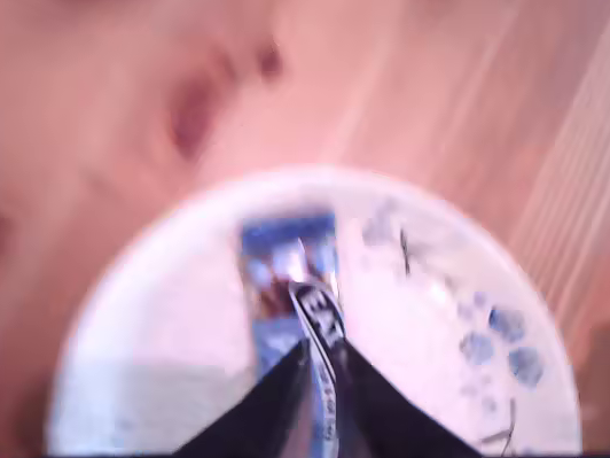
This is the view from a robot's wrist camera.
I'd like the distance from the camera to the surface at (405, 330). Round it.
Approx. 8 in.
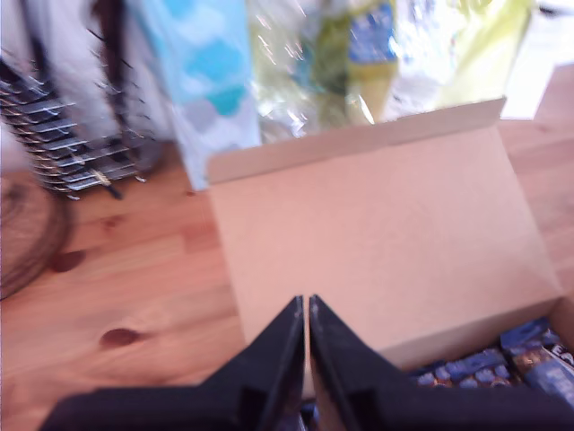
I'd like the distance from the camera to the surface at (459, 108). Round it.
Approx. 12 in.
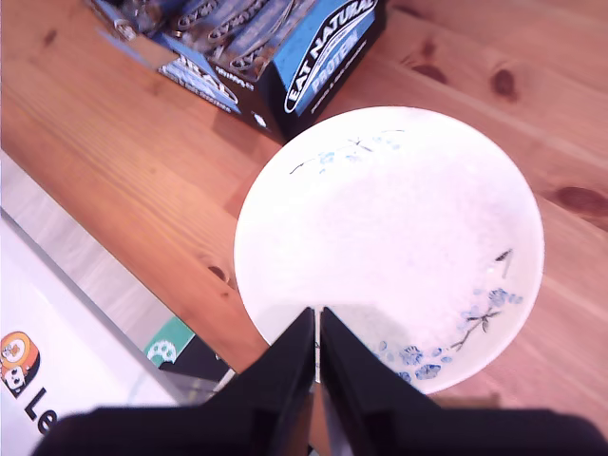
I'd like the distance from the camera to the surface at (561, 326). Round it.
Approx. 10 in.
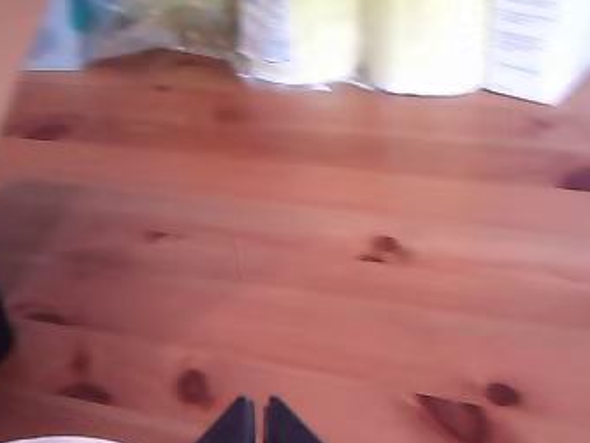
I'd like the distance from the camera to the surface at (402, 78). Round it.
Approx. 25 in.
